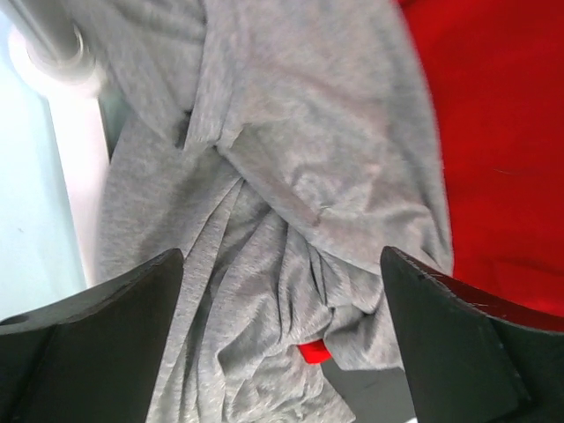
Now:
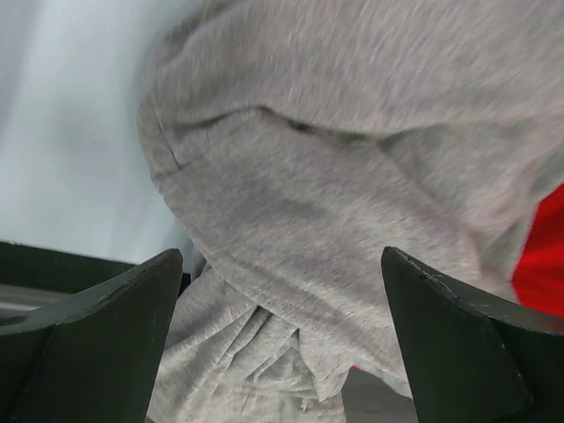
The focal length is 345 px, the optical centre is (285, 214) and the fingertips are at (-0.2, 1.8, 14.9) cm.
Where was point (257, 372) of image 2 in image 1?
[227, 413]
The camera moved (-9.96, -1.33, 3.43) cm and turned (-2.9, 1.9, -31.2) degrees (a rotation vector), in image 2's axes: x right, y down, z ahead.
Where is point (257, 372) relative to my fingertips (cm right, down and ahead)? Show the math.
In image 1: (227, 413)
Lens distortion: small
Without the rotation = (227, 413) rotated by (2.9, -1.9, 31.2) degrees = (128, 333)
Parallax in x = 128 − 257 = -129 px
Pixels from centre = 128 − 285 = -157 px
Depth = (focal length × move right − pixels from centre × move ahead) / parallax = (345 × (-9.96) − (-157) × 3.43) / (-129) = (-3436.2 − (-538.51)) / (-129) = -2897.69 / (-129) = 22.5 cm
Right of the camera = (x − centre x) × depth / focal length = (257 − 285) × 22.5 / 345 = -1.8 cm
Down from the camera = (y − centre y) × depth / focal length = (372 − 214) × 22.5 / 345 = 10.3 cm
Offset = (right, down, depth) − fingertips = (-1.8, 10.3, 22.5) − (-0.2, 1.8, 14.9) = (-1.6, 8.5, 7.6) cm
Would the fingertips close on that exact spot? no
